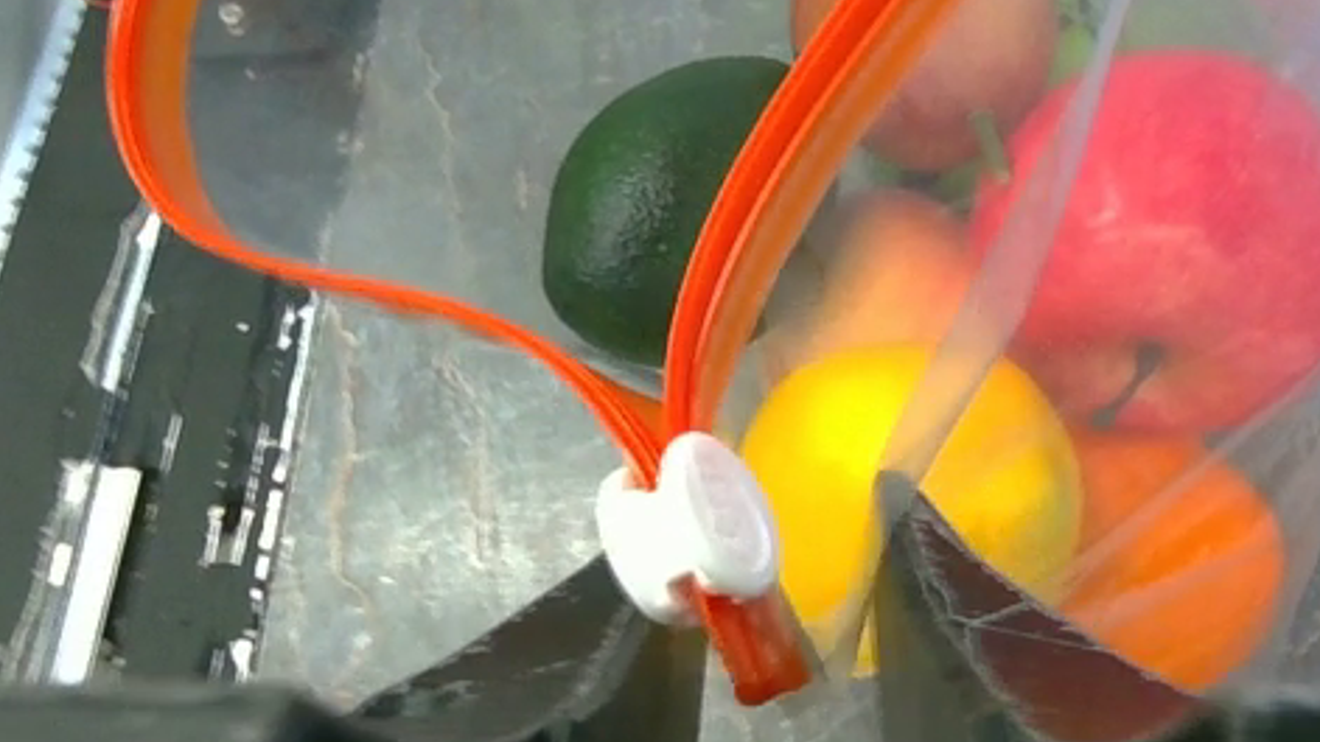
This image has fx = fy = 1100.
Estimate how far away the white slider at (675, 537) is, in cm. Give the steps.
Actual span: about 1.6 cm
Opposite edges: (612, 569), (762, 494)
Span in the image = sqrt((762 - 612)^2 + (569 - 494)^2) = 168 px
Distance = focal length * actual span / span in the image = 1100 * 1.6 / 168 = 10.5 cm
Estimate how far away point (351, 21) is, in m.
0.408
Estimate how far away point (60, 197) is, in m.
0.379
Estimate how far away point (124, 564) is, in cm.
32.3
